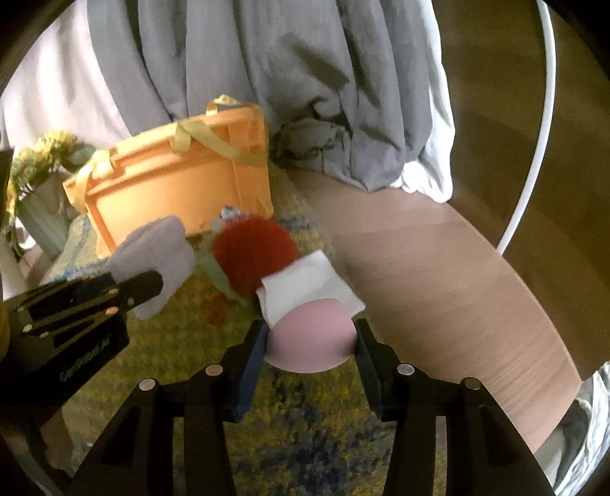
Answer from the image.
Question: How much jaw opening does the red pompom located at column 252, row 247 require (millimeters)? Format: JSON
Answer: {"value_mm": 64}

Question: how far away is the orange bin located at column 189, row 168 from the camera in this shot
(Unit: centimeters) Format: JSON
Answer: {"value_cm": 23.3}

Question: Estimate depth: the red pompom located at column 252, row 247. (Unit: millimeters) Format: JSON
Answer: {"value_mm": 190}

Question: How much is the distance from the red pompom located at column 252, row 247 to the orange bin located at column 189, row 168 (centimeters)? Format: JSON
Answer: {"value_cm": 14.2}

